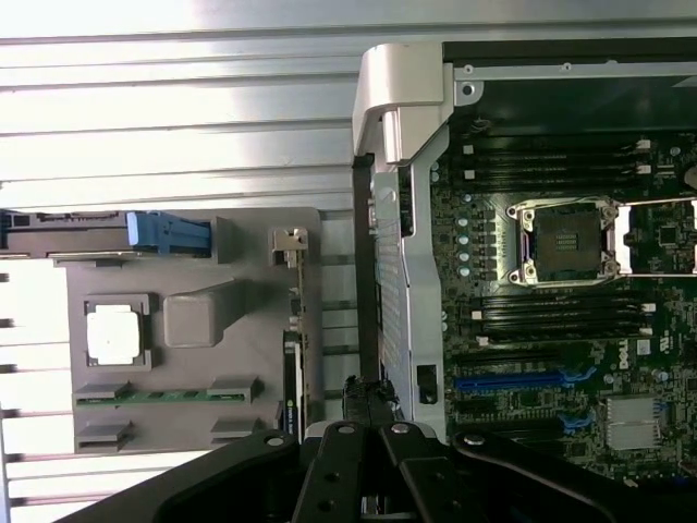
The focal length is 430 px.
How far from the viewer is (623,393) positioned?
0.371m

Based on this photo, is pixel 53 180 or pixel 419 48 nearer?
pixel 419 48

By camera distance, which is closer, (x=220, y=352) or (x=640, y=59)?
(x=640, y=59)

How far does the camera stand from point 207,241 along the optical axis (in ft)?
1.076

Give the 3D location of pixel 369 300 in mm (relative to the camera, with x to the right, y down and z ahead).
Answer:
(19, 28, 361)

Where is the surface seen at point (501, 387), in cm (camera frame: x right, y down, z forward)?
(13.1, 10.3, 36.4)

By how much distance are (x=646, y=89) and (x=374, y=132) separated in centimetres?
15.8

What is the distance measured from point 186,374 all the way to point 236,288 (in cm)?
9.8

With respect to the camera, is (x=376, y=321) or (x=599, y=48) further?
(x=376, y=321)

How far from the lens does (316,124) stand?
1.222 feet

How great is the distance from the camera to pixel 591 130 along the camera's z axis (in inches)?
13.89

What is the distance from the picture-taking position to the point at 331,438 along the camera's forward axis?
103 mm

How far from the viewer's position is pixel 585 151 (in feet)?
1.179

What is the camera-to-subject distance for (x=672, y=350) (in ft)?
1.220

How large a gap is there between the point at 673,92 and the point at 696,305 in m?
0.210

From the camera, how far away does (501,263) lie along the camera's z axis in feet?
1.188

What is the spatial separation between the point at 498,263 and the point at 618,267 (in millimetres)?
103

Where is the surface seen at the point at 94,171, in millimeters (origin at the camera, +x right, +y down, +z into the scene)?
(-221, -83, 370)

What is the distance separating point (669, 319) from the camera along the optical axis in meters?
0.371

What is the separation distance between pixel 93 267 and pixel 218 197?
0.122 meters

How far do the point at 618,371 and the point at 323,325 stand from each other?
10.23 inches
